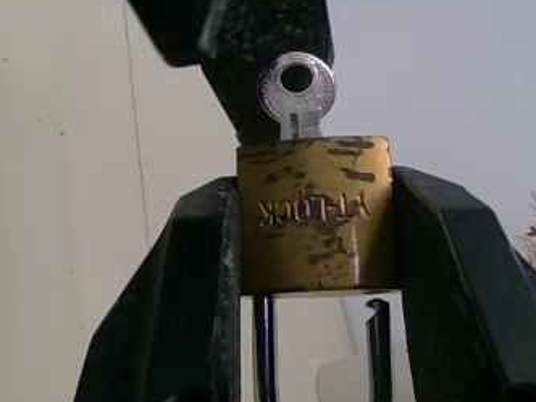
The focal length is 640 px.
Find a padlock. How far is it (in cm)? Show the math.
Pixel: (315, 196)
Edge pixels: (237, 177), (389, 170)
Span in the image = √((389 − 237)² + (177 − 170)²) = 152 px
True span ≈ 2.3 cm
Distance from the camera = focal length × true span / span in the image = 640 × 2.3 / 152 = 9.7 cm
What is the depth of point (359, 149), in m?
0.095
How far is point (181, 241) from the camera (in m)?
0.077
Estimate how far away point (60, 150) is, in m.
0.274
